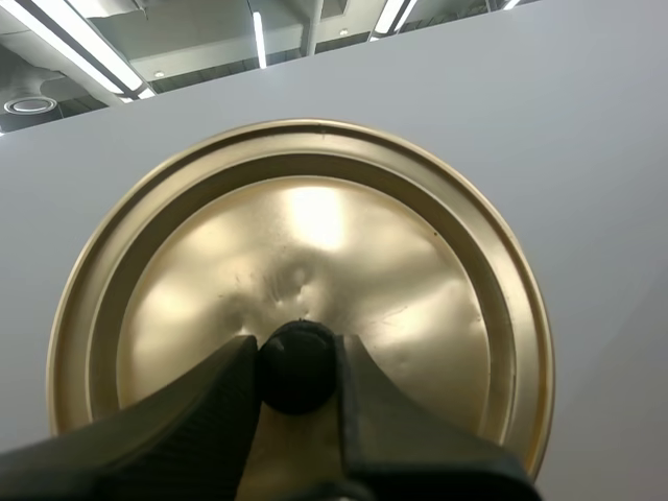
How far away does the spot at (x=613, y=283) sit from the point where this was shot, in inches? Just the number.

18.6

How far away does the spot at (x=156, y=34) sit from the point where this was shot, in inches? Just the number.

110.3

How far away does the spot at (x=543, y=475) sit from the point where this was shot, in inches? Just the number.

19.1

How far away does the spot at (x=141, y=159) sit from the point where this was shot, in inches? Just the number.

14.5

How far away does the spot at (x=196, y=117) sit from the point where this was shot, in inches? Just the number.

14.7

How far away does the spot at (x=98, y=23) sit from the point where this was shot, in inches? Just the number.

100.4

Give me the depth of the spot at (x=580, y=57). [inches] Just the number.

17.3

